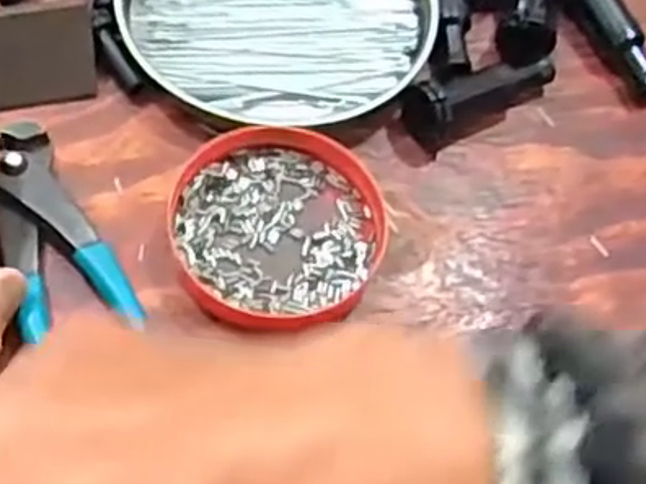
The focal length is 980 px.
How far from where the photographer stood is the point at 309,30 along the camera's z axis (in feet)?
1.40

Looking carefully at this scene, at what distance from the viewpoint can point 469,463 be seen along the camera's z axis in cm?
20.4

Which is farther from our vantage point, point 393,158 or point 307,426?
point 393,158

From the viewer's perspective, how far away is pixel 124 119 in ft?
1.30

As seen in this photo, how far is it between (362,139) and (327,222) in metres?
0.05

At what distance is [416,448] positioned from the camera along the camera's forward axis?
8.06 inches

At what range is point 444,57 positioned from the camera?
1.404ft

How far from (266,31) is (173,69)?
0.05 m

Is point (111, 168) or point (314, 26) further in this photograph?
point (314, 26)

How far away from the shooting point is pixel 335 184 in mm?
391

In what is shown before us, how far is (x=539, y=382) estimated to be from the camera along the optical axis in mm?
218

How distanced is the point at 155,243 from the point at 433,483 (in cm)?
19.4

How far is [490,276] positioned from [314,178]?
0.253 feet

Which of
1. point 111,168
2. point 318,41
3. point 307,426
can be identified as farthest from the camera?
point 318,41

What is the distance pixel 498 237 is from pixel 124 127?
0.511 ft

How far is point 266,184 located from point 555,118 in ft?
0.43

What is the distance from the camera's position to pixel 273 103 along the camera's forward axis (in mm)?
408

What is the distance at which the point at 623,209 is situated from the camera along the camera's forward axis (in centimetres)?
41.2

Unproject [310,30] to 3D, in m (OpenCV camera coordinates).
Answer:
(-0.006, -0.093, 0.428)

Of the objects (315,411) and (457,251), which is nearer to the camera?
(315,411)

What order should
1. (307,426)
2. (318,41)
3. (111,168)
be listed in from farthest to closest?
(318,41), (111,168), (307,426)

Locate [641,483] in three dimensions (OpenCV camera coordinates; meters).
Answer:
(0.059, 0.045, 0.194)

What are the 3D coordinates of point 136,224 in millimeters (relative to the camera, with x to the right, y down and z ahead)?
(-72, -7, 372)
